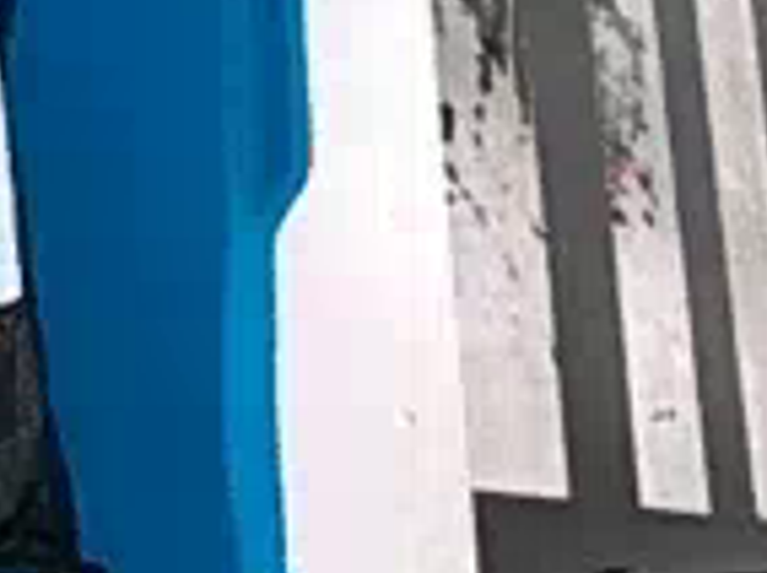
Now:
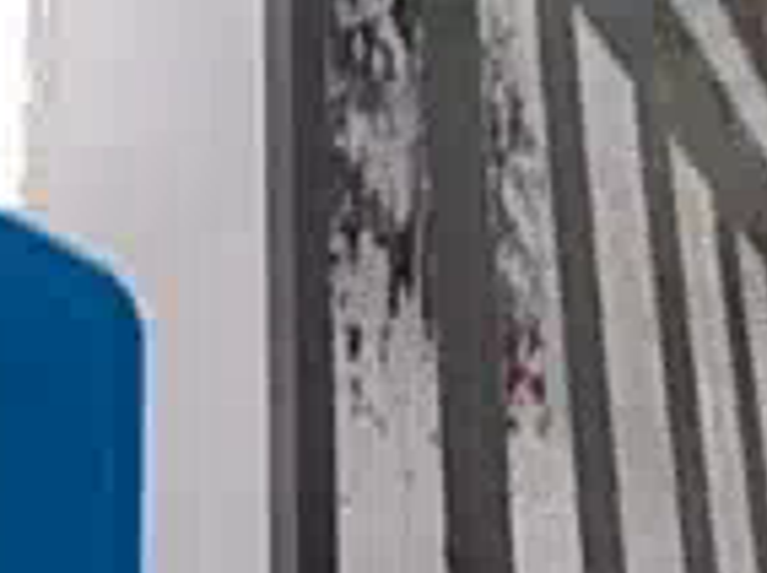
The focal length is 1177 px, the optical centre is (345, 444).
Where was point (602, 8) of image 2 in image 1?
out of view
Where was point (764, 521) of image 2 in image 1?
out of view
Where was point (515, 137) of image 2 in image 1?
out of view
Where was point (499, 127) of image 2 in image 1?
out of view
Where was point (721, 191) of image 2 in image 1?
out of view
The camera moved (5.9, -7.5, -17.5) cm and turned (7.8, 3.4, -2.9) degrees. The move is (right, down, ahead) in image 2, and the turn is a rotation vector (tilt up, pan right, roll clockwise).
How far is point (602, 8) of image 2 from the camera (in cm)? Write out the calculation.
Match in image 1: out of view, so can't triangulate
Depth by eye ≈ 407.8 cm
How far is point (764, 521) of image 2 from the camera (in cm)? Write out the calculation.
Match in image 1: out of view, so can't triangulate
Depth by eye ≈ 477.6 cm
